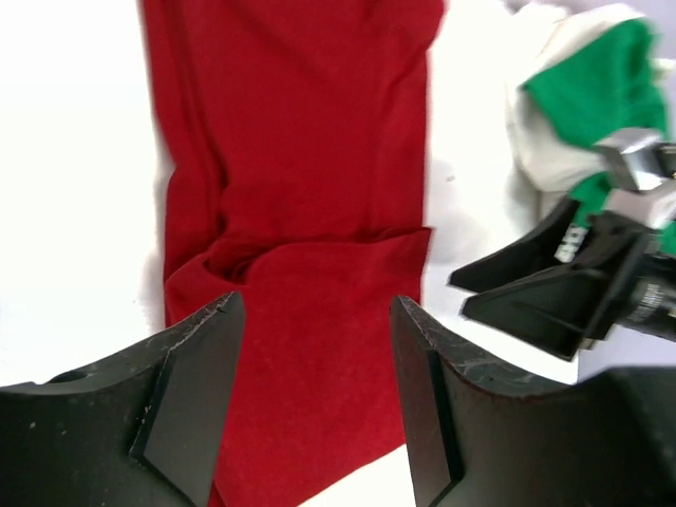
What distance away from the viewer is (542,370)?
60.2cm

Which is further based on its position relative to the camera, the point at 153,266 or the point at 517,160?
the point at 517,160

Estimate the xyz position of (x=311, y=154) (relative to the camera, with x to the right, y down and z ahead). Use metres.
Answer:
(-0.014, -0.077, 0.310)

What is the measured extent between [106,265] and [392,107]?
0.265 meters

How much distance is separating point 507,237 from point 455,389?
1.638 ft

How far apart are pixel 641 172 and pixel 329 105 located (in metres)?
0.226

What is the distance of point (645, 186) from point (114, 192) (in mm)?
344

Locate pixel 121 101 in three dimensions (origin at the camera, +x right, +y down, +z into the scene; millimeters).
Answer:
(-120, -90, 237)

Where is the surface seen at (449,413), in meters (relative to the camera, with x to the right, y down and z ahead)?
(0.021, 0.028, 0.073)

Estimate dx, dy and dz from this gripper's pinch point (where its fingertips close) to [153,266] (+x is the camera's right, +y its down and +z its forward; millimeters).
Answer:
(-102, -11, 102)

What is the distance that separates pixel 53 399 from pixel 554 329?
0.313m

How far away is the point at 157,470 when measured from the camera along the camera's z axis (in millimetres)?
78

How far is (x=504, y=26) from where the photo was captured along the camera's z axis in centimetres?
50.2

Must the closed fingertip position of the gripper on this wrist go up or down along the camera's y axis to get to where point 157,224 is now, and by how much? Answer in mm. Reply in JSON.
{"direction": "up", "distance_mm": 37}

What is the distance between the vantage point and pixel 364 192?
1.129 feet

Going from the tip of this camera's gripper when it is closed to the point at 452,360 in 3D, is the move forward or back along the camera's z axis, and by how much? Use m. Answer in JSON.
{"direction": "back", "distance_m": 0.063}

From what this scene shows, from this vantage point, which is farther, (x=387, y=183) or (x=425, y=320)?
(x=387, y=183)

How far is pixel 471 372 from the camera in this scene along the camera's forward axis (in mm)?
79

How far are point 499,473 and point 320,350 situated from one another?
26.9cm

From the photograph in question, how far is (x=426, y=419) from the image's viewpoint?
0.092 metres

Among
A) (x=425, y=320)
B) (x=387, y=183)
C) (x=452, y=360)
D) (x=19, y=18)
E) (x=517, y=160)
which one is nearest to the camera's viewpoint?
(x=452, y=360)

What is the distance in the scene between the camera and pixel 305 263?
0.301 metres

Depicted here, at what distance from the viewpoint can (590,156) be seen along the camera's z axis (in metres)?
0.476

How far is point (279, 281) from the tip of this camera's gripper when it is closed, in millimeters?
144

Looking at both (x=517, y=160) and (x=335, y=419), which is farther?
(x=517, y=160)

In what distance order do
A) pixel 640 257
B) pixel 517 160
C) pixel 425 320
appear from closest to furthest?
pixel 425 320 → pixel 640 257 → pixel 517 160

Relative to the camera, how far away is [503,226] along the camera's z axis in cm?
51.7
